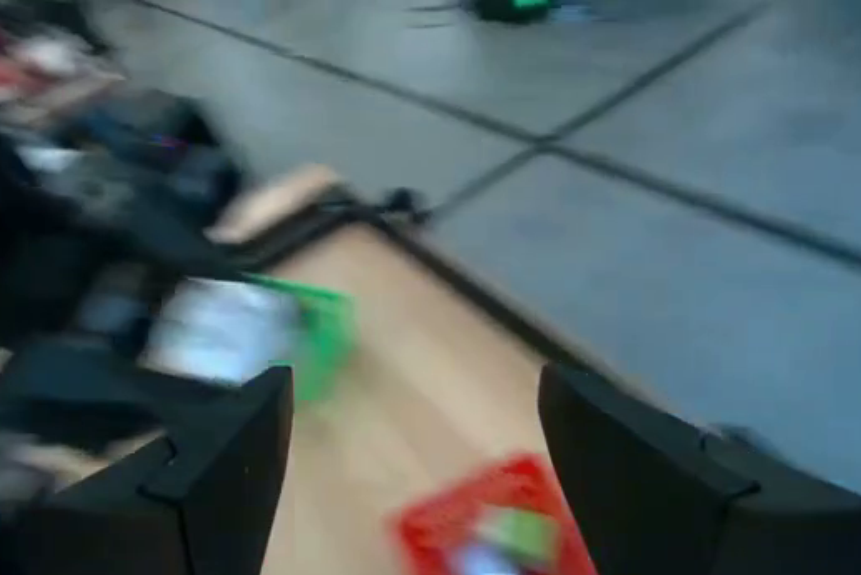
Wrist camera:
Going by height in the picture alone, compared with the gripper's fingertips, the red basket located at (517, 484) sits lower.
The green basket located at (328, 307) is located 44.8 cm from the end effector's fingertips.
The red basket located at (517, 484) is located 30.5 cm from the end effector's fingertips.
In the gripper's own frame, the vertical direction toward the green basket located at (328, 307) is down.
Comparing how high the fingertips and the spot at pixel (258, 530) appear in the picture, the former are higher.
